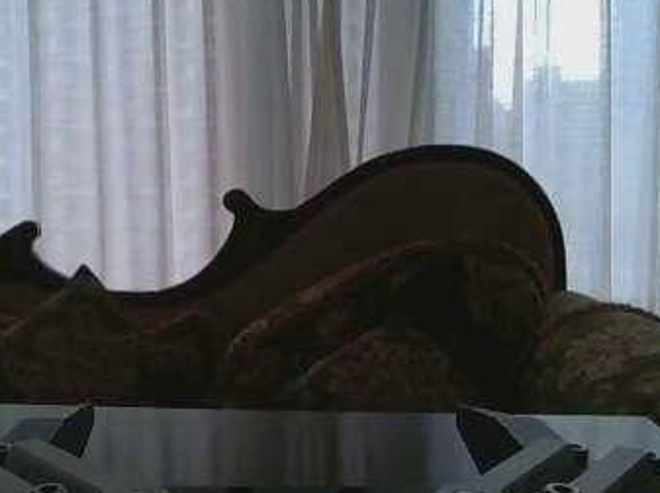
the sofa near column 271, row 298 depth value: 1.9 m
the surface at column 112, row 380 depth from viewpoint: 1.5 m
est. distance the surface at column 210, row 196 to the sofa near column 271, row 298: 0.7 m
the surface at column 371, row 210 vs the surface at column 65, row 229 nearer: The surface at column 371, row 210
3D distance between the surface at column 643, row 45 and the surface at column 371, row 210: 1.2 m
